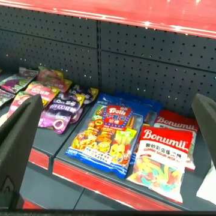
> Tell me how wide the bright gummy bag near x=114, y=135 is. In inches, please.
6.4 inches
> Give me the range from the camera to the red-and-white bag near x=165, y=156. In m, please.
0.472 meters
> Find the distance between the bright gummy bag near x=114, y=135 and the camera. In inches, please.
20.5 inches
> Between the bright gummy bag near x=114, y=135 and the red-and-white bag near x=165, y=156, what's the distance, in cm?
13.6 centimeters
